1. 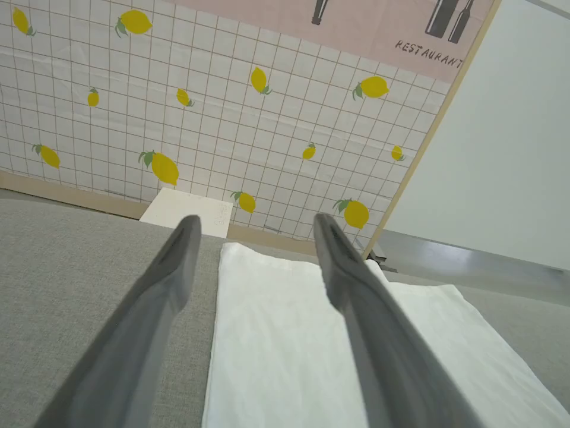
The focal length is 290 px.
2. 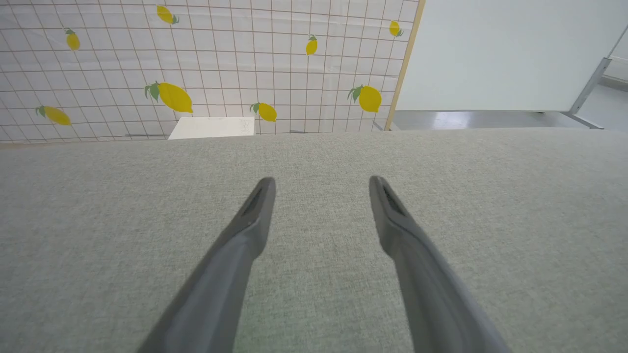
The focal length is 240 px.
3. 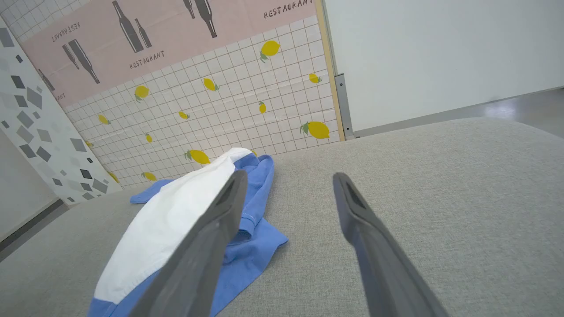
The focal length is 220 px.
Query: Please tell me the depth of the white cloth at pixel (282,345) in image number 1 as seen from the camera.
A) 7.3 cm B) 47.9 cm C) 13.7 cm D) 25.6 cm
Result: D
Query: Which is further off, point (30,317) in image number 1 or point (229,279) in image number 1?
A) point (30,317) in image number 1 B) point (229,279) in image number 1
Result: B
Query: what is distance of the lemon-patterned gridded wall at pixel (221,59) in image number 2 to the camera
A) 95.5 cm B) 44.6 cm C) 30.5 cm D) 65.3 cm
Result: D
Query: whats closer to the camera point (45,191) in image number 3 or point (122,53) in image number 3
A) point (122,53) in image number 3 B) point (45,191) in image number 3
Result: A
